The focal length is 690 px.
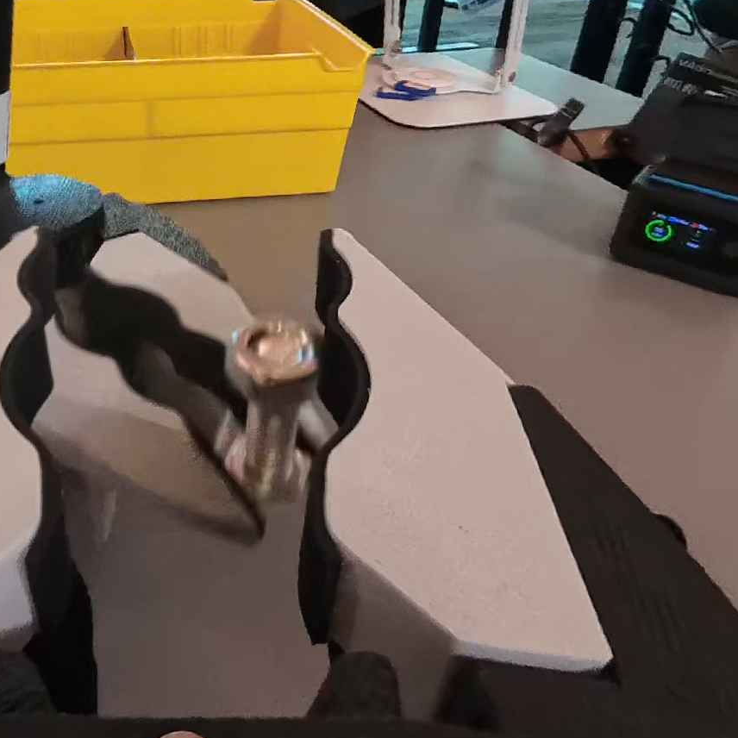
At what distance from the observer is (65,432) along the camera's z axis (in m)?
0.14

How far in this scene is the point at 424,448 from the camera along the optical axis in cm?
8.9

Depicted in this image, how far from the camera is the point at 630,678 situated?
7.1 centimetres

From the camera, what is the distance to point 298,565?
0.832ft

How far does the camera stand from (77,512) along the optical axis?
0.24 metres

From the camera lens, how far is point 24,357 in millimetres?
92

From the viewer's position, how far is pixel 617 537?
0.08 meters

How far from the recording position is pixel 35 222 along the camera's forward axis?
0.19m
